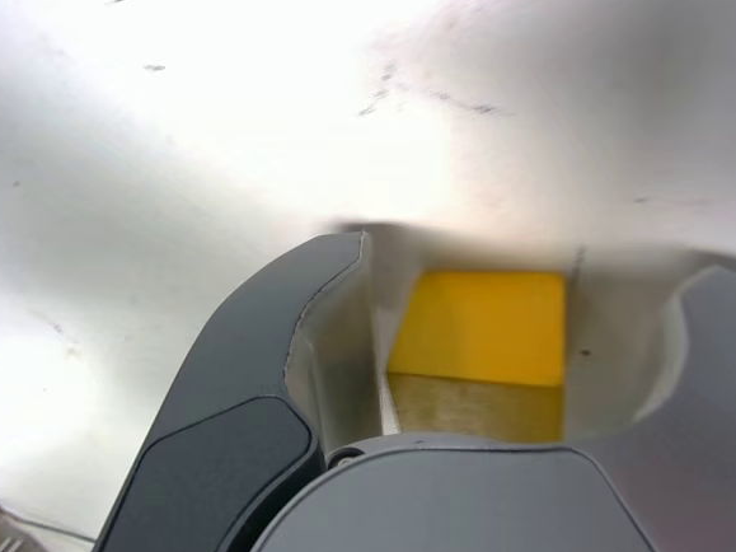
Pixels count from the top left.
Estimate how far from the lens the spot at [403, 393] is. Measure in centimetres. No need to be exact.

Approx. 12 cm

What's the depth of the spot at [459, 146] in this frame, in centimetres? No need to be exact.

Approx. 12 cm

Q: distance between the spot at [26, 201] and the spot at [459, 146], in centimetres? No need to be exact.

Approx. 16 cm

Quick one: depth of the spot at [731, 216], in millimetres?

Approx. 111 mm

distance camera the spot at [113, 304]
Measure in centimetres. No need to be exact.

Approx. 21 cm

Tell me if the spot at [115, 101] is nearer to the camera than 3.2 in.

No

